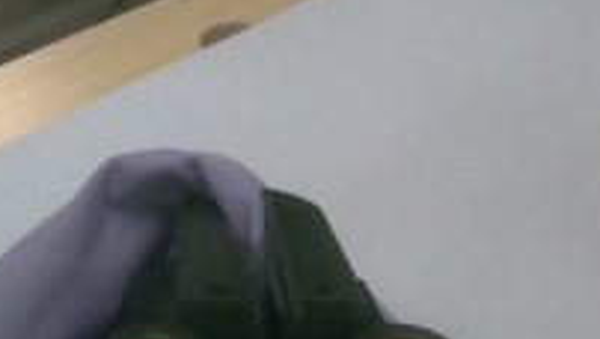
Can you see whether the spot at (x=384, y=57) or the spot at (x=191, y=111) is farther from the camera? Answer in JSON. -> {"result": "spot at (x=384, y=57)"}
What's the camera depth reading for the spot at (x=7, y=168)? Give it in centimetres. Answer in JSON. -> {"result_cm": 31.6}
From the camera, how far is the spot at (x=283, y=233)? Give it in centimetres. Answer in JSON. -> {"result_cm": 9.5}
